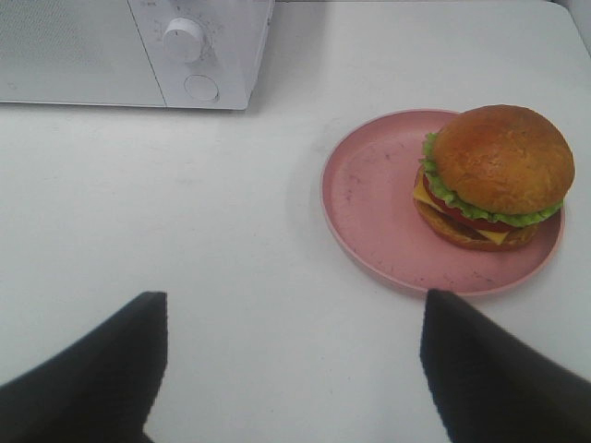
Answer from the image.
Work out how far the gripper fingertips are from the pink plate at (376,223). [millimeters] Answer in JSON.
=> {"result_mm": 316}
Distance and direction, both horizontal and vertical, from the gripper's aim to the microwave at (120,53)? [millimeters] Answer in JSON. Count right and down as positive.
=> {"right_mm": -169, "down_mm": -47}
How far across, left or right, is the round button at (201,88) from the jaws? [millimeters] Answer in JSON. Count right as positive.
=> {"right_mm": -92}
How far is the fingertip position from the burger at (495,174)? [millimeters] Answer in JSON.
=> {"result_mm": 273}
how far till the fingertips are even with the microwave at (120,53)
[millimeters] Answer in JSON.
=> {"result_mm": 397}
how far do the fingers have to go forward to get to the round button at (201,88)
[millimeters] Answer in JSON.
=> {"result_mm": 407}
